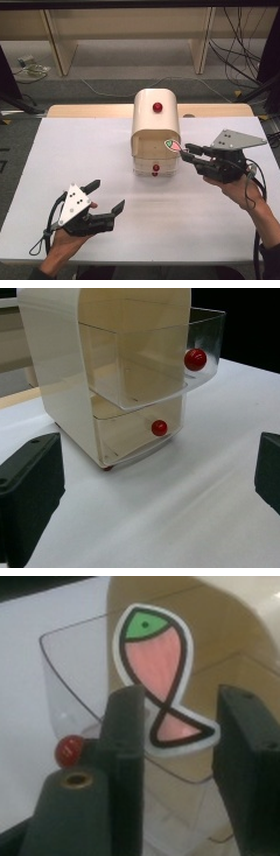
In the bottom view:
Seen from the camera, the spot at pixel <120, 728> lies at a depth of 81 millimetres.
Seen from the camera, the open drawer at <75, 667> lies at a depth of 231 millimetres.
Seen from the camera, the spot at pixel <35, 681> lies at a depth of 433 millimetres.
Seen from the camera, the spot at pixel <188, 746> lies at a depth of 92 millimetres.
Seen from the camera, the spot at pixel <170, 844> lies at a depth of 181 millimetres.
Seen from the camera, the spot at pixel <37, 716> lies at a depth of 395 millimetres.
